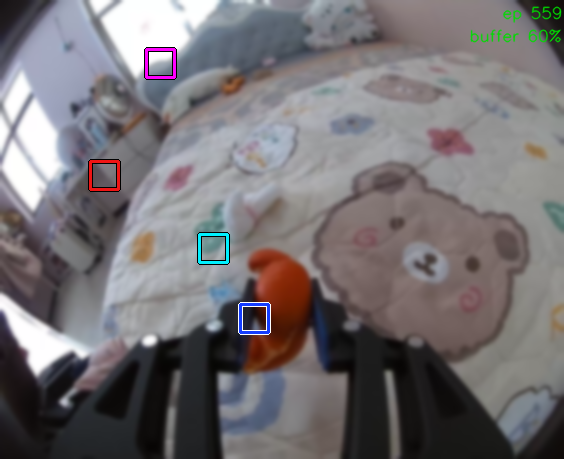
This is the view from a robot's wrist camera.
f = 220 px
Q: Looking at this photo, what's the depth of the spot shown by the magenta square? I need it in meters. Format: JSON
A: {"estimate_m": 1.21}
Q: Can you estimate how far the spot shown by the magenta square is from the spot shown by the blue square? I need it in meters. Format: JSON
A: {"estimate_m": 2.12}
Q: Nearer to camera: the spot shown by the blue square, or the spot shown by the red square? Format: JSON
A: {"estimate": "spot shown by the blue square"}
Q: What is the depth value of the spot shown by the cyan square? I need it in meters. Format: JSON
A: {"estimate_m": 0.27}
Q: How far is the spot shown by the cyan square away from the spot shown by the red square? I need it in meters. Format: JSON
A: {"estimate_m": 2.39}
